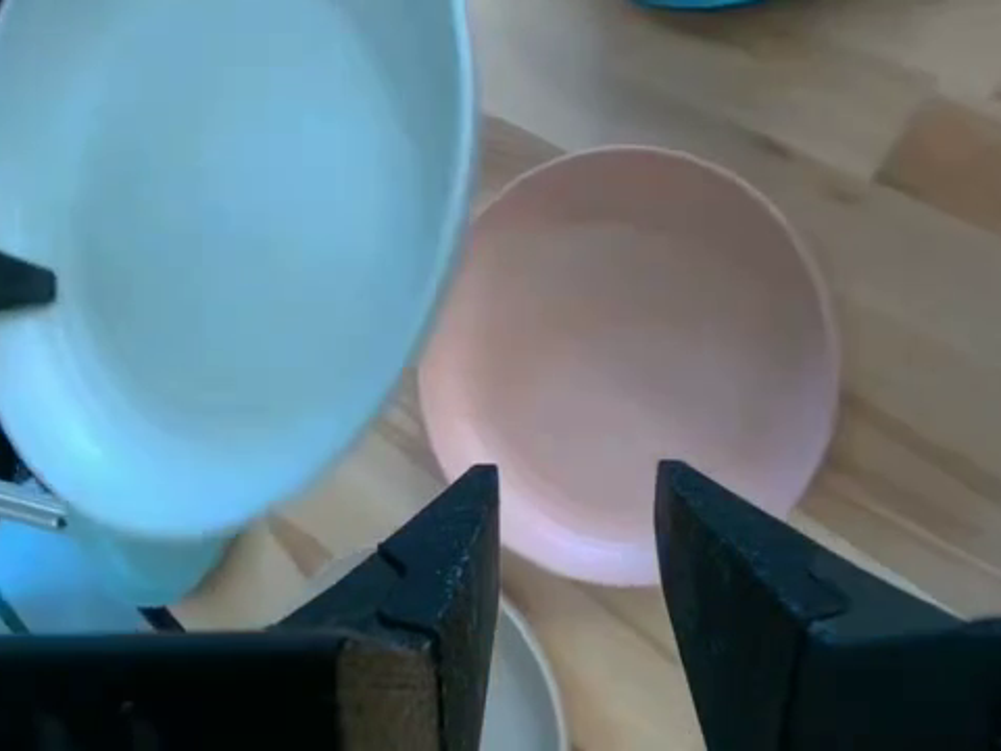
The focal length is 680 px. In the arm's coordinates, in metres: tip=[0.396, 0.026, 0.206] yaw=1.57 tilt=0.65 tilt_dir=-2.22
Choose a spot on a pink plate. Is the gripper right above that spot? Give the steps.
Pink plate: at (630, 353)
Spot straight below the gripper: (794, 425)
Offset right in the image: about -0.073 m
Offset up in the image: about 0.033 m
Image right, in the arm's axes = (cos(yaw), sin(yaw)) = (cos(1.57), sin(1.57)) = (0.001, 1.000)
Image up, in the arm's axes = (-sin(yaw), cos(yaw)) = (-1.000, 0.001)
Move = offset right * image right + offset up * image up = -0.073 * (0.001, 1.000) + 0.033 * (-1.000, 0.001) = (-0.033, -0.073) m
New position = tip + move = (0.396, 0.026) + (-0.033, -0.073) = (0.363, -0.047) m
Distance to move = sqrt((-0.033)^2 + (-0.073)^2) = 0.080 m
Lined up (within 0.02 m)? 0.080 >= 0.02, so no
